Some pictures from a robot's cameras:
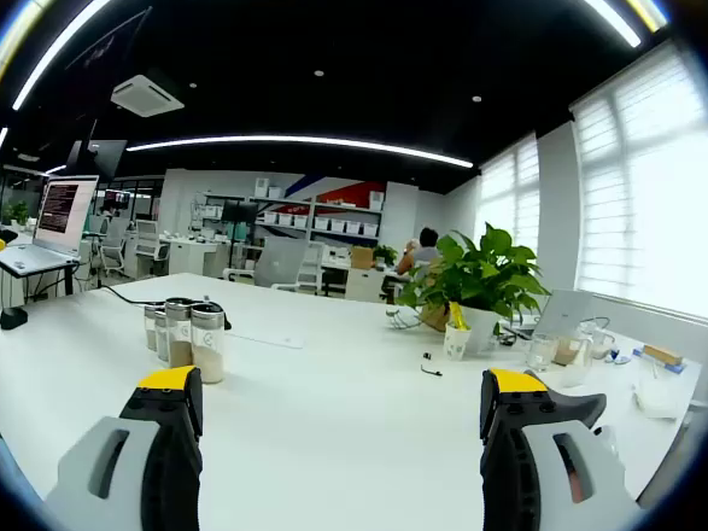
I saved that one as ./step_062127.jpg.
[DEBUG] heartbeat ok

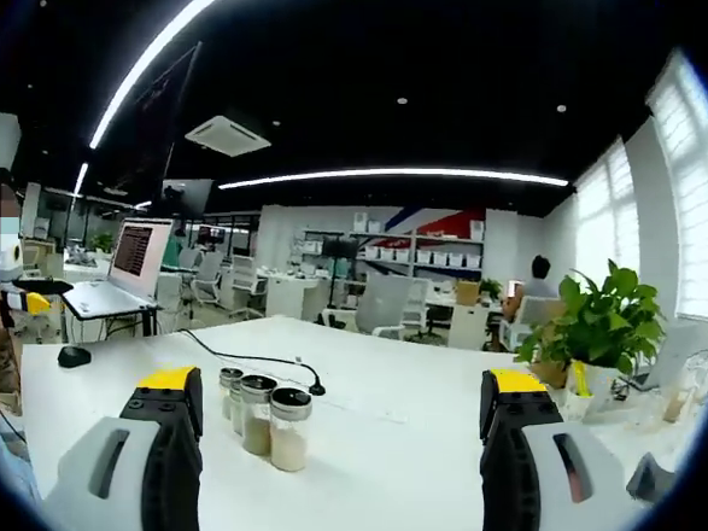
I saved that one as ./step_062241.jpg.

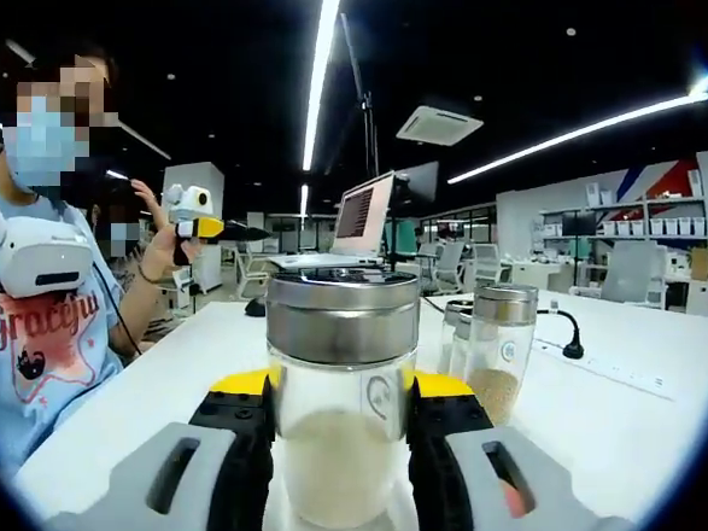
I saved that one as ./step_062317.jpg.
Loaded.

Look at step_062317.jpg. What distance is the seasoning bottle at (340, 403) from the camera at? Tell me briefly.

That's 71mm.

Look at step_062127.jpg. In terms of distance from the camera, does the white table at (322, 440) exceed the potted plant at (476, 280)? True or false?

False.

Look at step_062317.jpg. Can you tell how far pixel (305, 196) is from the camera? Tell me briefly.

Looks like 5190mm.

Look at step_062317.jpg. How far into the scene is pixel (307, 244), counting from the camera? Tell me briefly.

I'd estimate 4891mm.

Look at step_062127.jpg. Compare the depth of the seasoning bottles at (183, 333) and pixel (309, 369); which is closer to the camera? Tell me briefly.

The seasoning bottles at (183, 333).

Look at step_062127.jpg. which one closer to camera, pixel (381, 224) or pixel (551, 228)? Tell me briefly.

Should be pixel (551, 228).

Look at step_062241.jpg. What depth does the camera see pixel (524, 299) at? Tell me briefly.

About 1914mm from the camera.

